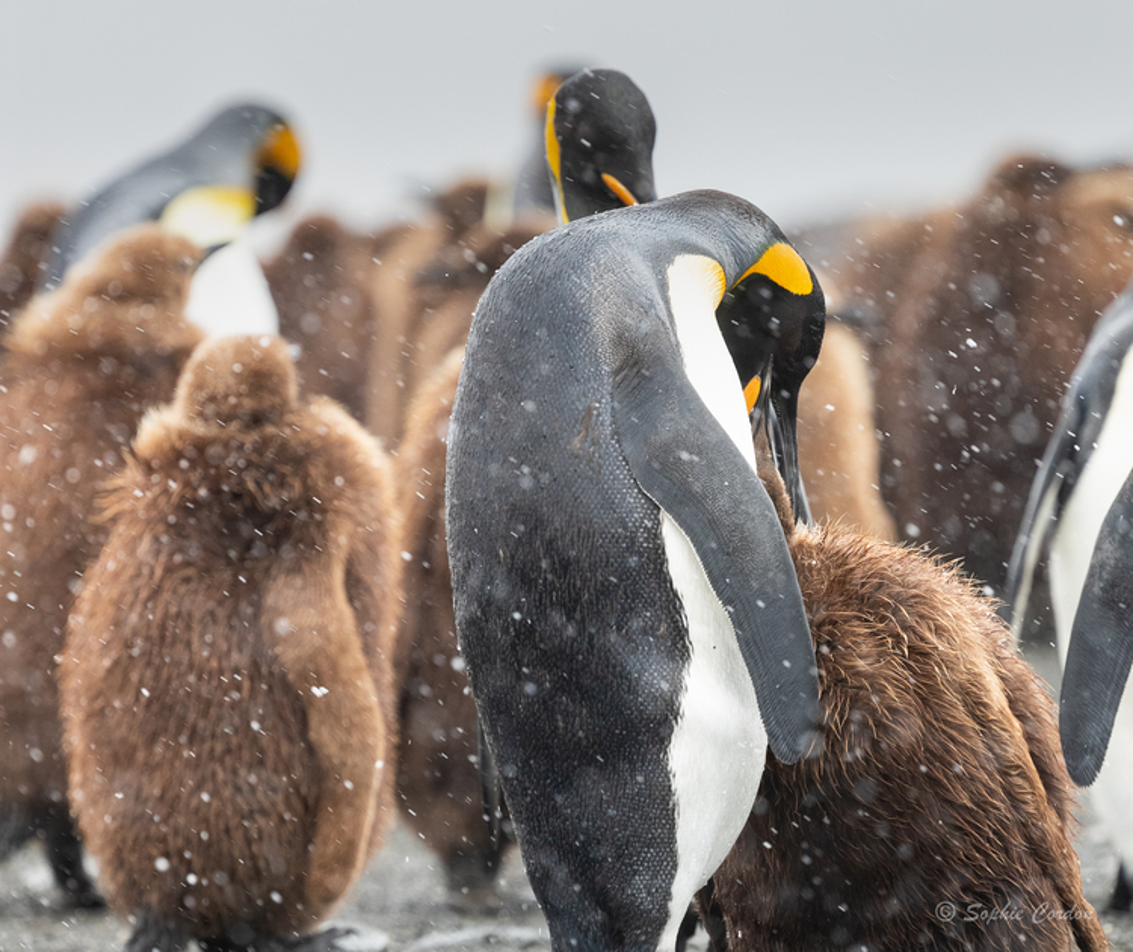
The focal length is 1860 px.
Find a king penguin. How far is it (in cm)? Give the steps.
Pixel: (200, 212)
Opposite edges: (40, 287), (299, 151)
Span in the image = √((299 - 40)² + (287 - 151)²) = 293 px
True span ≈ 36.0 cm
Depth = focal length · true span / span in the image = 1860 · 36.0 / 293 = 228.5 cm
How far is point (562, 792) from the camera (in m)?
1.282
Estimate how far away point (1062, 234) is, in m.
2.439
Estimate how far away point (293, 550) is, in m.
1.626
